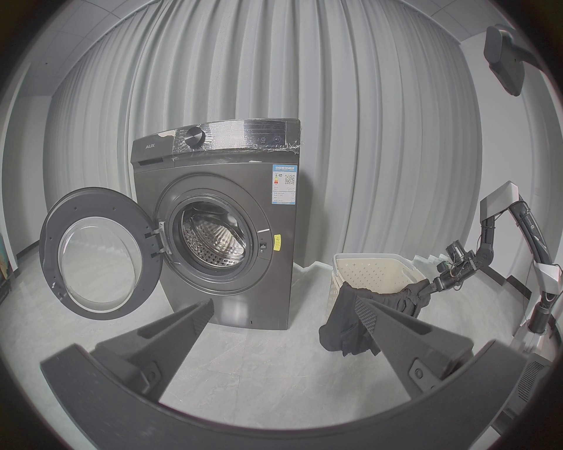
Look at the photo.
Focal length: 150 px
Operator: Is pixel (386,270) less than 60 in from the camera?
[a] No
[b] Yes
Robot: [b] Yes
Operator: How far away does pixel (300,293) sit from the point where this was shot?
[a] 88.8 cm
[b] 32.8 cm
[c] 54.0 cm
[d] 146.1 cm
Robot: [a] 88.8 cm
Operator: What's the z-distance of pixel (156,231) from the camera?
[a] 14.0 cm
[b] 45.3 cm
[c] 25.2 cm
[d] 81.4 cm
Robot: [b] 45.3 cm
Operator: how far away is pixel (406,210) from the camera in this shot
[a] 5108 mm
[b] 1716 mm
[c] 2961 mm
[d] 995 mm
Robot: [d] 995 mm
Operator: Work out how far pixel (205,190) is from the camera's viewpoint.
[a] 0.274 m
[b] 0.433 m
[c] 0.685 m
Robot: [b] 0.433 m
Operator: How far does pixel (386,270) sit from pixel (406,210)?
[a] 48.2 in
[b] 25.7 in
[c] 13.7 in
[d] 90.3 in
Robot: [b] 25.7 in
